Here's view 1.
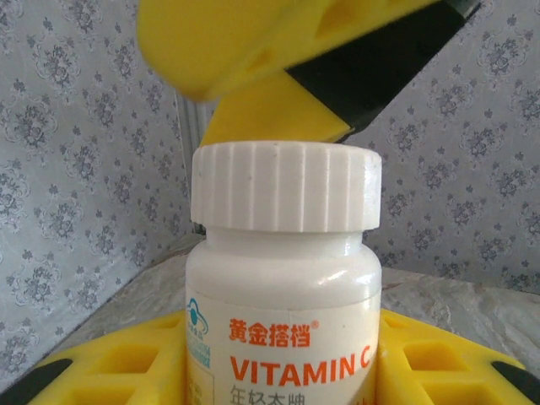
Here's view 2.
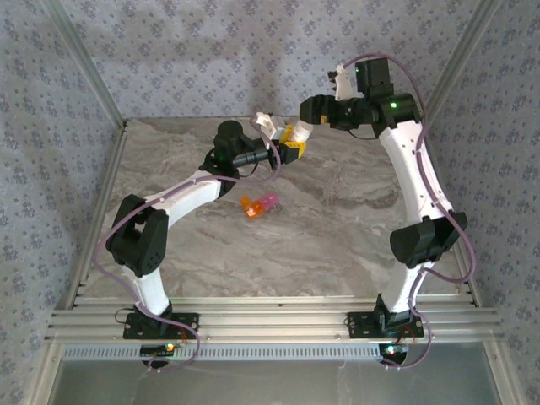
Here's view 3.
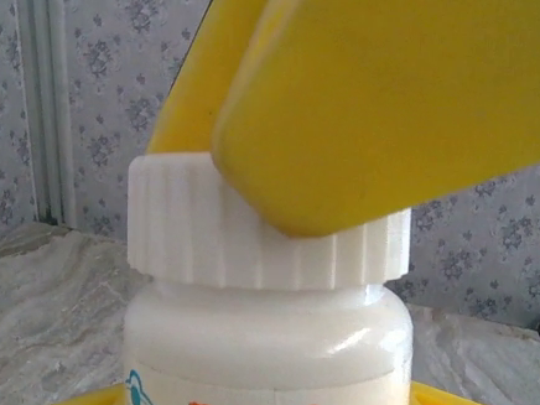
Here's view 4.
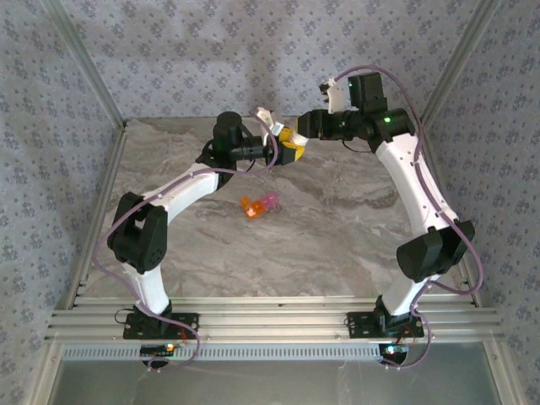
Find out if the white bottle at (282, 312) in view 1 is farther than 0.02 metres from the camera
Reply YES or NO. YES
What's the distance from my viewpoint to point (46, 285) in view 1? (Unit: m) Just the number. 0.441
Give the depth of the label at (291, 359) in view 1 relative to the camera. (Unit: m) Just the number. 0.056
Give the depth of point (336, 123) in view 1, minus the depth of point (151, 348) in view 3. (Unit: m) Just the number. 0.074
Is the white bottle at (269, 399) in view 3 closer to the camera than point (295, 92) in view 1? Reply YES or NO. YES
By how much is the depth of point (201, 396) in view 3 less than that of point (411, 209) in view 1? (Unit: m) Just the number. 0.565
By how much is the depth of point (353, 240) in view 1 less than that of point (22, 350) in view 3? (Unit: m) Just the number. 0.406
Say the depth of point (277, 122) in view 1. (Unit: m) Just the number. 0.133
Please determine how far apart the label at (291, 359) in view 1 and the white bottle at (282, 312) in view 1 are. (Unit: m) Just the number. 0.008
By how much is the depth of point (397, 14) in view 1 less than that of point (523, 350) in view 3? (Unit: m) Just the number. 0.522
